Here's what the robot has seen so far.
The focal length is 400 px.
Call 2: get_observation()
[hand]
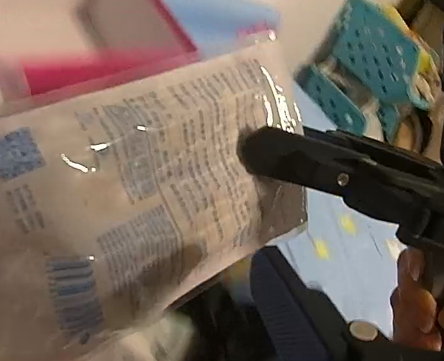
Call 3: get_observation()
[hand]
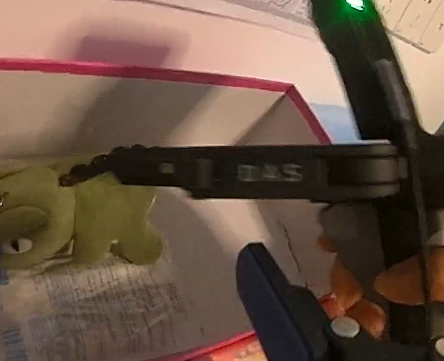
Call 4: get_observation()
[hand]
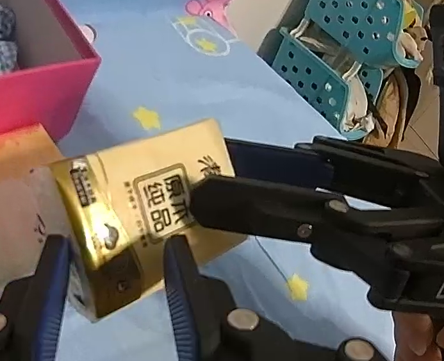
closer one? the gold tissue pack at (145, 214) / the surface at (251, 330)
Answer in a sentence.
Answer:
The surface at (251, 330) is closest.
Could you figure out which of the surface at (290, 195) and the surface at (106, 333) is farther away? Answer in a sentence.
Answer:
The surface at (106, 333) is the farther one.
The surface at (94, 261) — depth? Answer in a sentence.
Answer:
The camera is 0.116 m from the surface at (94, 261).
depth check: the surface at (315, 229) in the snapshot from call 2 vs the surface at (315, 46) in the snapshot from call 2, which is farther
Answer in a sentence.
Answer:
The surface at (315, 46) in the snapshot from call 2 lies farther out.
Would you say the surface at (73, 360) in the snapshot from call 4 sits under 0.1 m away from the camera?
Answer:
No.
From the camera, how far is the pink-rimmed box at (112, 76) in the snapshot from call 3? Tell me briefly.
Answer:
Around 0.239 m.
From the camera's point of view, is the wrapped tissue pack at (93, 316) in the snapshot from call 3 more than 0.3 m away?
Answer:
No.
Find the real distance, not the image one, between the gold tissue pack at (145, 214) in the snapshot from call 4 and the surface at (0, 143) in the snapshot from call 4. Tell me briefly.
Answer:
About 0.113 m.
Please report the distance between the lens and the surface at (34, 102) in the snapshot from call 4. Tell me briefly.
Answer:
Around 0.194 m.
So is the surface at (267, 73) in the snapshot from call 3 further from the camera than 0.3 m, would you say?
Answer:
Yes.
